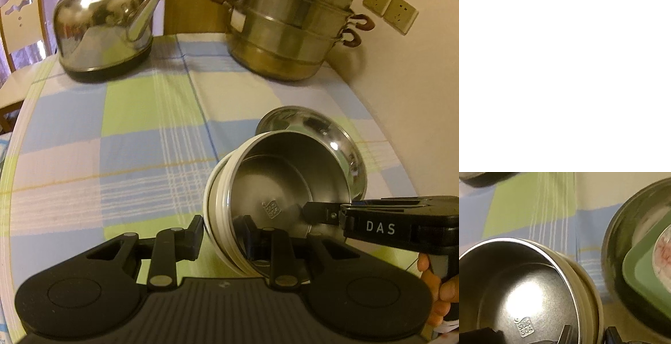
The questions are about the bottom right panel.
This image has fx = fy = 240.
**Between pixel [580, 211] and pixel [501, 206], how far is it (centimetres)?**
16.5 cm

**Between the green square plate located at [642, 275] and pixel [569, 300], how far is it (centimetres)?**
13.6 cm

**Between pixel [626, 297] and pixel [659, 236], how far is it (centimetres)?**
9.0 cm

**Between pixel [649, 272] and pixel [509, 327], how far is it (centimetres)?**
16.6 cm

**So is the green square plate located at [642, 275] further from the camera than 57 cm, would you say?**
no

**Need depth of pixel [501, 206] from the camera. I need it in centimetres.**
44.1 cm

